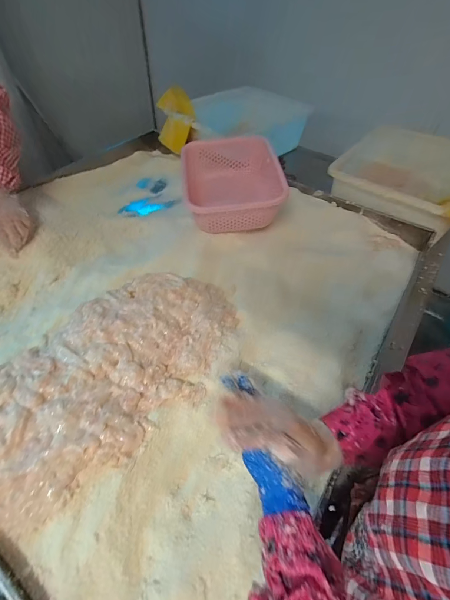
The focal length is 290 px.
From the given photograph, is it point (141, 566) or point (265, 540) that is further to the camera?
point (141, 566)

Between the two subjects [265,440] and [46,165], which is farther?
[46,165]

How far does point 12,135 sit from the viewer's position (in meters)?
0.704

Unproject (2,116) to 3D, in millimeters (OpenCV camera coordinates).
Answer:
(-530, -436, 687)

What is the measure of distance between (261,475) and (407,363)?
241 mm

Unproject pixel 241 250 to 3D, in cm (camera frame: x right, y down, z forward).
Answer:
(4.2, -12.7, 74.5)

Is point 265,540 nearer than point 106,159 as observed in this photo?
Yes

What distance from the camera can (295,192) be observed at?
0.900 m

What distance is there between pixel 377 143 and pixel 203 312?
926 millimetres

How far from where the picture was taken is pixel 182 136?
1.082m

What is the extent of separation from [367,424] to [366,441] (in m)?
0.019

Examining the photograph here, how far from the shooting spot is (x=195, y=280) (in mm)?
648

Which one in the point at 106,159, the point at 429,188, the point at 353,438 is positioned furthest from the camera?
the point at 106,159

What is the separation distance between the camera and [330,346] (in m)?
0.568

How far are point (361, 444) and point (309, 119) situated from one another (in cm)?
128.8

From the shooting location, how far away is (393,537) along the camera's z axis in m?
0.187

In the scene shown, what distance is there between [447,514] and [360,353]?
0.404 m

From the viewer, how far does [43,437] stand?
0.389 metres

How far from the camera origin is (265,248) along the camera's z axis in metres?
0.761

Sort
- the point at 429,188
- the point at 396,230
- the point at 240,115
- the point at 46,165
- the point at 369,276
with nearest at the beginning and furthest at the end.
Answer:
1. the point at 369,276
2. the point at 396,230
3. the point at 429,188
4. the point at 240,115
5. the point at 46,165

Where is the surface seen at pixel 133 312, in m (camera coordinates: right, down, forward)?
(-0.172, 0.024, 0.532)

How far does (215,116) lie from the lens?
54.18 inches

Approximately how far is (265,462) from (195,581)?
0.647 ft
